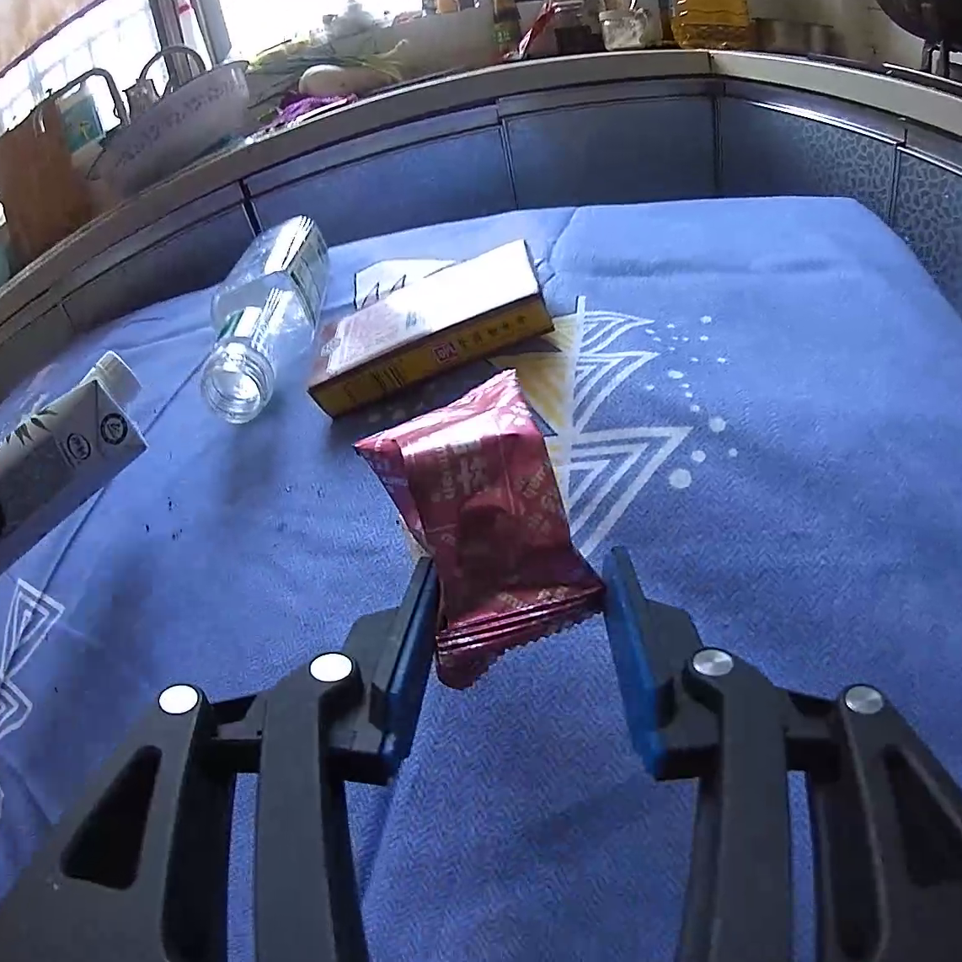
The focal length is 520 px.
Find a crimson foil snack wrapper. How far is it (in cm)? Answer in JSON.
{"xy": [492, 508], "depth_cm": 11.8}
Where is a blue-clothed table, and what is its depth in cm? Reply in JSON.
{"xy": [810, 407], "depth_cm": 17.7}
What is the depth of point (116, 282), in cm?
59.4
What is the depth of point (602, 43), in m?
0.835
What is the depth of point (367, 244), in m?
0.412
